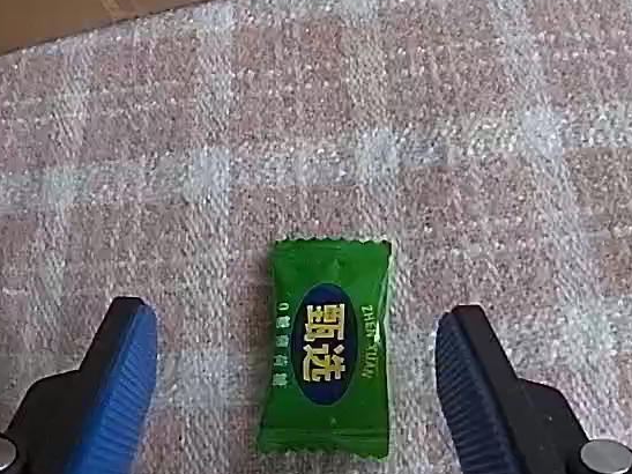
Q1. Pushing the pink checked cloth at (596, 131) from its left side in the image, would it travel toward the edge or the middle of the photo?
A1. the edge

Q2. Is the pink checked cloth at (596, 131) farther from the right or left edge of the photo?
A2. left

